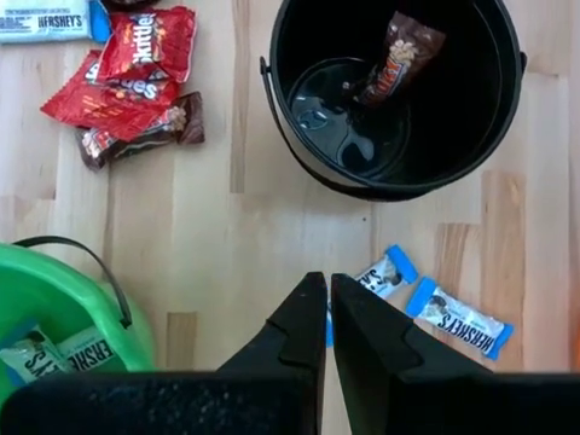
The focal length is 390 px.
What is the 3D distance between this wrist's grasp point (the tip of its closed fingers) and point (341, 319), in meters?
0.02

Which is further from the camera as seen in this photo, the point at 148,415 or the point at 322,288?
the point at 322,288

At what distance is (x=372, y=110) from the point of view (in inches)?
13.02

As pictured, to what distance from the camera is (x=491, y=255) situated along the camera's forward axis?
0.34 m

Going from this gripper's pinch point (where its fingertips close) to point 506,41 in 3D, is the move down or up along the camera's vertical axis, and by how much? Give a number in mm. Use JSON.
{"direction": "up", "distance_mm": 125}

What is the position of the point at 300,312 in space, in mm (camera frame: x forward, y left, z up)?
(79, -2, -19)

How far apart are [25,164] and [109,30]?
122mm

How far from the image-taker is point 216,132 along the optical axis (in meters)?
0.32

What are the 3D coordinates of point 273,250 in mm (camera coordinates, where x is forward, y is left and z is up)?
(318, 13, -27)

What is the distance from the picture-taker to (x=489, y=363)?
1.098 ft

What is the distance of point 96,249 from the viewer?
0.30 m

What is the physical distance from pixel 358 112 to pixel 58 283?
0.830ft

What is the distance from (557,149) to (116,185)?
38.6 centimetres

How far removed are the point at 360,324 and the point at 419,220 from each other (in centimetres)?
27.9

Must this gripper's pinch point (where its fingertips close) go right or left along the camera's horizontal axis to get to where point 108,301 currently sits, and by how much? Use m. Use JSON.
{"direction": "left", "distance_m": 0.092}

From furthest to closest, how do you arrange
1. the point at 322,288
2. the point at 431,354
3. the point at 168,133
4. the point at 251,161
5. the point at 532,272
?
the point at 532,272
the point at 251,161
the point at 168,133
the point at 322,288
the point at 431,354

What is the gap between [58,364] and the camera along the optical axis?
27.1cm

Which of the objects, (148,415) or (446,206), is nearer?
(148,415)

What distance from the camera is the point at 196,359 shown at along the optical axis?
1.005ft

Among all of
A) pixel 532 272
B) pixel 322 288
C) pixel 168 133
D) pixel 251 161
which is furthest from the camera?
pixel 532 272

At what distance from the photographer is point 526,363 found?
0.34m

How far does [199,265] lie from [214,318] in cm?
4.4

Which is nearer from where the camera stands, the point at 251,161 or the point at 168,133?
the point at 168,133

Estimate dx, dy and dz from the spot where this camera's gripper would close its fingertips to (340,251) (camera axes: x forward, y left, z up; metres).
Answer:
(0.216, -0.031, -0.008)

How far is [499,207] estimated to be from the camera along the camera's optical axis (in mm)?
344

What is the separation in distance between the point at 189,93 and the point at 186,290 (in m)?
0.16

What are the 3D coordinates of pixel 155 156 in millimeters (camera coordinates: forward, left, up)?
(311, 107, 48)
